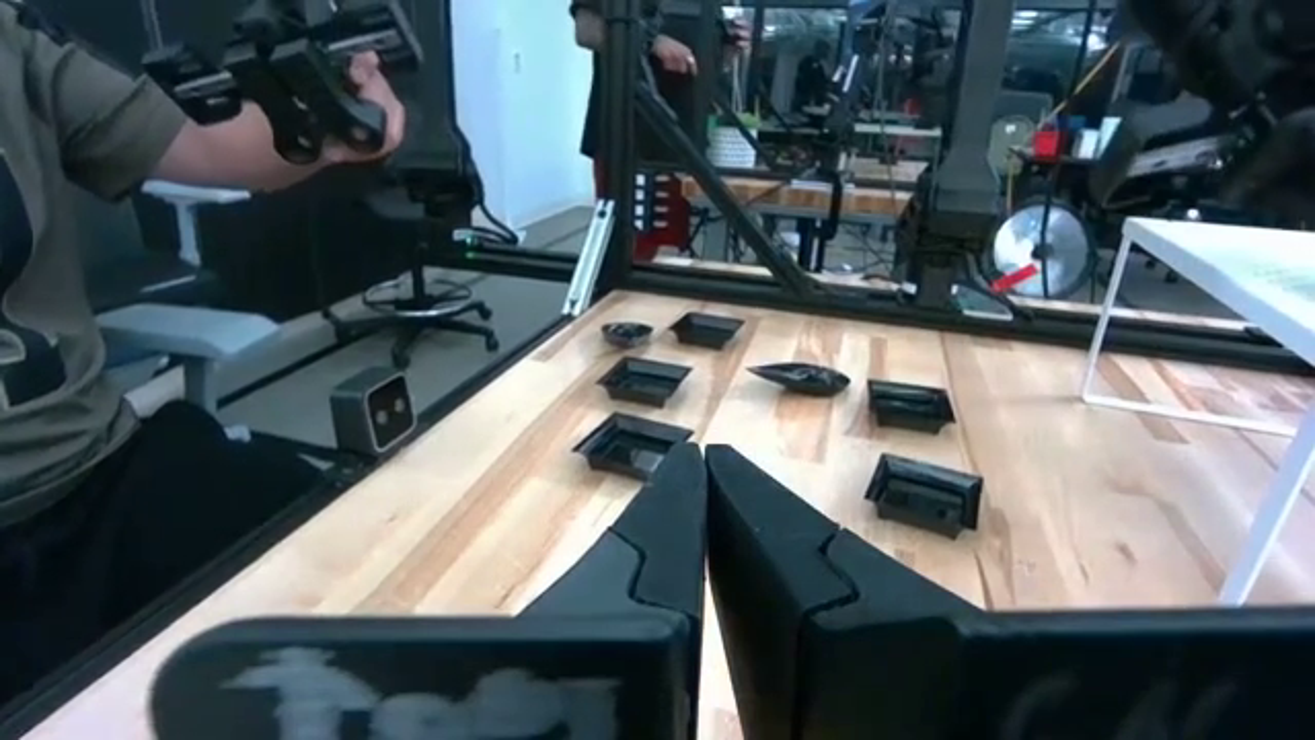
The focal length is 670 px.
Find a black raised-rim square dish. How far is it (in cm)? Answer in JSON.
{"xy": [642, 381], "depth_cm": 54.9}
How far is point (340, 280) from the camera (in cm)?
316.0
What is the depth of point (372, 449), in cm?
42.1
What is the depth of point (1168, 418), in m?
0.55
